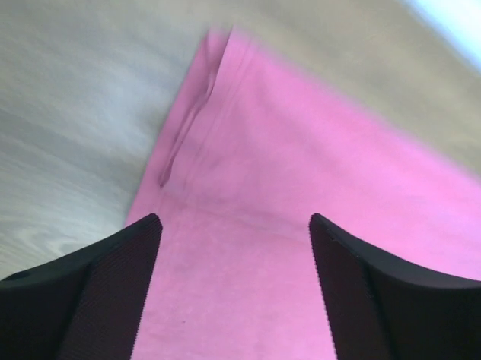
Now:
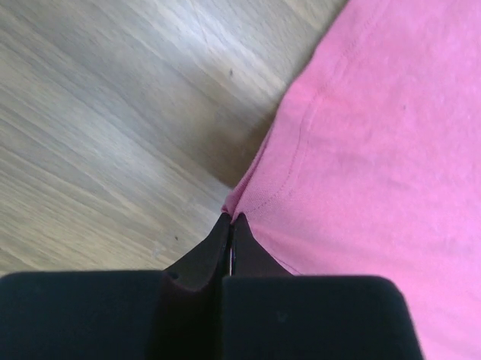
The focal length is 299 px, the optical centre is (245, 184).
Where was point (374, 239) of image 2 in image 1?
out of view
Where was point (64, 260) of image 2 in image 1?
out of view
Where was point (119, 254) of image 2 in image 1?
out of view
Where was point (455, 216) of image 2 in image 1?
out of view
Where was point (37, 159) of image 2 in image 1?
out of view
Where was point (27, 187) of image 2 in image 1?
out of view
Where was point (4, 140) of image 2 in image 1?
out of view
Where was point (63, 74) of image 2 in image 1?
out of view
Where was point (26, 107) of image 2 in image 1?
out of view
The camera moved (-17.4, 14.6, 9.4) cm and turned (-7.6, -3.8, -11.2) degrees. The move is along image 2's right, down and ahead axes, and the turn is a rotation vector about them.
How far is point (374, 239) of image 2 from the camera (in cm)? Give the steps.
In image 1: out of view, so can't triangulate
Depth by eye ~ 21.6 cm
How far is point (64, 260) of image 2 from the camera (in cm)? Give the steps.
In image 1: out of view, so can't triangulate
Depth by eye ~ 19.8 cm
